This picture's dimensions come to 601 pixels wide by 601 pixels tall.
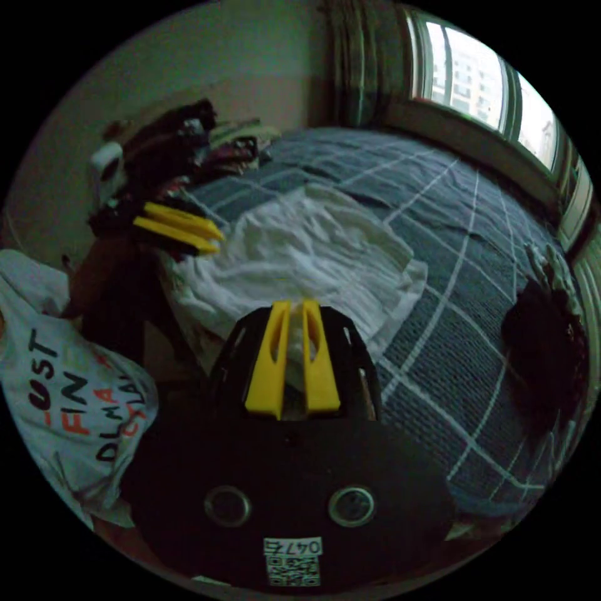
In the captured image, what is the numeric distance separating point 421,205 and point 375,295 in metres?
0.42

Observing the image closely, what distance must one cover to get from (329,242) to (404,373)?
231 mm

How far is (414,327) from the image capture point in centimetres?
24.8

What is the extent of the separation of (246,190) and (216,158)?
11.61 inches

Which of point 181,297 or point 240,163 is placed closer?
point 181,297

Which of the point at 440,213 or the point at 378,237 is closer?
the point at 378,237

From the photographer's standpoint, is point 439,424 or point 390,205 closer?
point 439,424

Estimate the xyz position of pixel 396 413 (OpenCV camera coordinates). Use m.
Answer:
(0.127, 0.143, 0.190)

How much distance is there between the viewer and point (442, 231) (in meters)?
0.35

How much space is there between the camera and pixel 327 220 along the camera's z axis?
0.953ft

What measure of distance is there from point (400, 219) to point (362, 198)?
12.1cm

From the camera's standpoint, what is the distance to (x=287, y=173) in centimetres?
52.3

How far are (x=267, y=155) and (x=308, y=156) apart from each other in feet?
0.60

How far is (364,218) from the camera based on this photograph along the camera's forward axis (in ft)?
0.91

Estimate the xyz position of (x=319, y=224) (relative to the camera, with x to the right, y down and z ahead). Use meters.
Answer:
(0.032, -0.144, 0.291)

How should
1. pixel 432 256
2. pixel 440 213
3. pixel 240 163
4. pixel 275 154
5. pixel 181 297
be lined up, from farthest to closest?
pixel 275 154 → pixel 240 163 → pixel 440 213 → pixel 432 256 → pixel 181 297

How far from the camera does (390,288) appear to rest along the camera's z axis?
9.58 inches

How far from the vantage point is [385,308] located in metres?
0.24

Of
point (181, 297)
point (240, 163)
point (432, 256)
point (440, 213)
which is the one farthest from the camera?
point (240, 163)

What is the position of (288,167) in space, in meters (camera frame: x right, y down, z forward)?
(-0.051, -0.527, 0.551)

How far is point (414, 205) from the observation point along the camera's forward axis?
0.41 meters

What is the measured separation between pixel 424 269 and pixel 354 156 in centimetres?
68.6

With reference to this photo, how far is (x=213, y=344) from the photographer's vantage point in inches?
10.34
